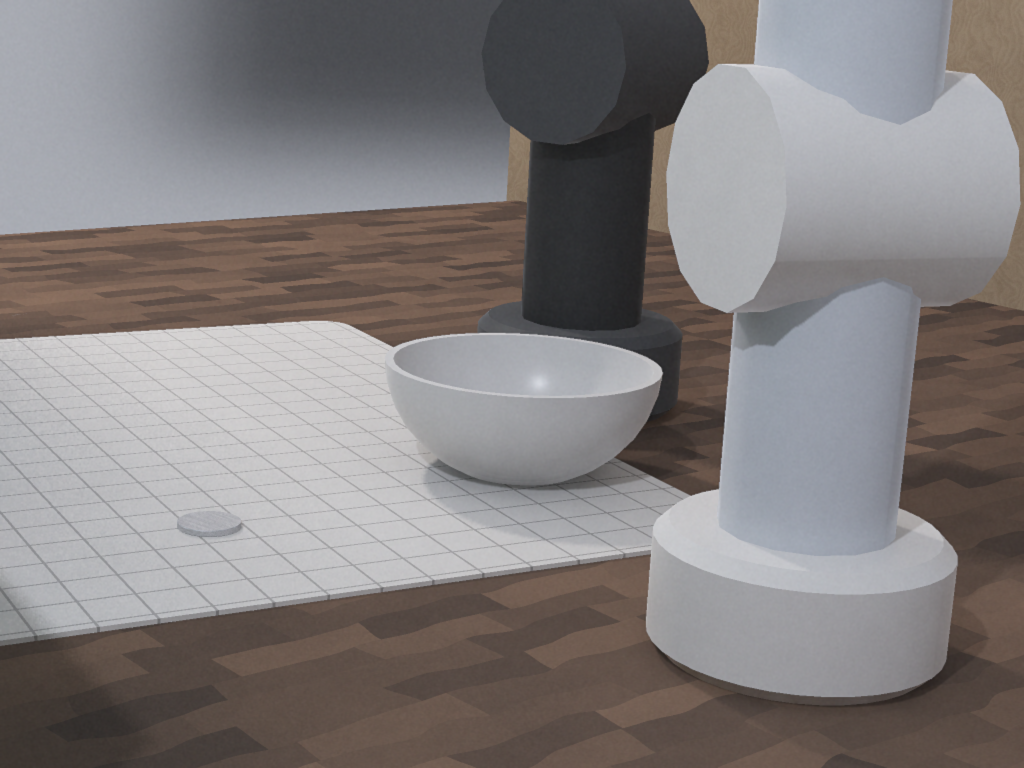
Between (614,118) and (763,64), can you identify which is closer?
(763,64)

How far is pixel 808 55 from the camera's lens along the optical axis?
1.416ft

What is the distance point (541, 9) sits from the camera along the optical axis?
67.0 centimetres

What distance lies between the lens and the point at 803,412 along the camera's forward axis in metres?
0.45

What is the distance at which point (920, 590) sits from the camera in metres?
0.45

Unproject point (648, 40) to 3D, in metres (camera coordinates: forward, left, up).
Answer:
(0.670, -0.051, 0.127)

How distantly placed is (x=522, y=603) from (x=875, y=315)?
135 millimetres

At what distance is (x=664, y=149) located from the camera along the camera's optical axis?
1.18m

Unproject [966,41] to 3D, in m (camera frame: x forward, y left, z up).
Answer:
(0.996, -0.250, 0.189)

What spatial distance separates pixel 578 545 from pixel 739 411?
0.366 ft

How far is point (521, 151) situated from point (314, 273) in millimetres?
345

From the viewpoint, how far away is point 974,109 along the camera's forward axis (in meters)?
0.44

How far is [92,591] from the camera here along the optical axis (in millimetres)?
498

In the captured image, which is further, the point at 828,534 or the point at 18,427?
the point at 18,427

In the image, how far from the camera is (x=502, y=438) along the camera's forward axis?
589 millimetres

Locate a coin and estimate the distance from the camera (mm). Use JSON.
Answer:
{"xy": [209, 524], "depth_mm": 553}

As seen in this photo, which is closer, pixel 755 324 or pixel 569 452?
pixel 755 324

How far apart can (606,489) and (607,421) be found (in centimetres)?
3.3
